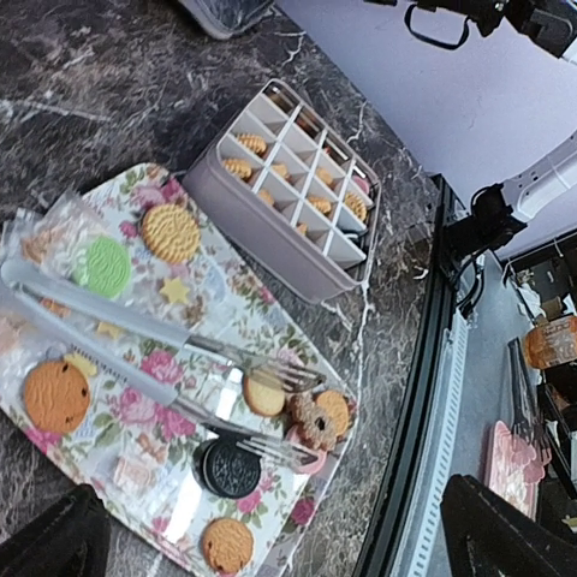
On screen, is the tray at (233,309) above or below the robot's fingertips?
above
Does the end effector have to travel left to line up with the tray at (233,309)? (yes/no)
yes
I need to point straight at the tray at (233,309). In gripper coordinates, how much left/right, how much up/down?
left by 0.031 m, then down by 0.063 m
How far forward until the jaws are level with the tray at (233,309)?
0.237 m
